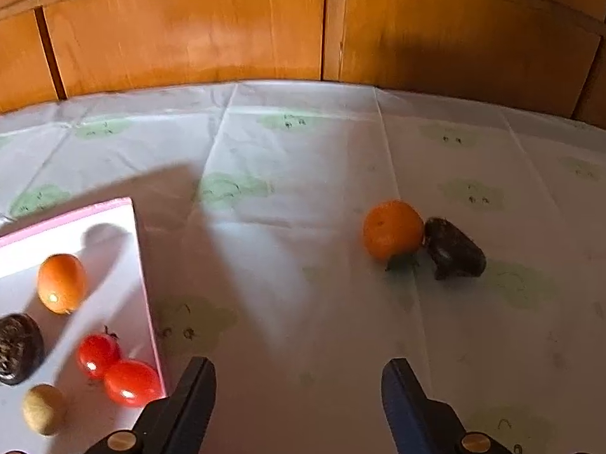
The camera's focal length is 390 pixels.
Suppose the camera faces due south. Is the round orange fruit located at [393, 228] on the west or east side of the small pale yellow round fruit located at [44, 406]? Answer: west
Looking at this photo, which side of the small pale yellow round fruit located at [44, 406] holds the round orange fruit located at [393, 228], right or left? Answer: right
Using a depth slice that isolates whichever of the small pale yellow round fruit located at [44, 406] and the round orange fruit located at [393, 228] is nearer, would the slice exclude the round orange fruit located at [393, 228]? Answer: yes
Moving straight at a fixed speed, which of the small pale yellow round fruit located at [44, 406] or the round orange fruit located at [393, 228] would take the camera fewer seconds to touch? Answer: the small pale yellow round fruit
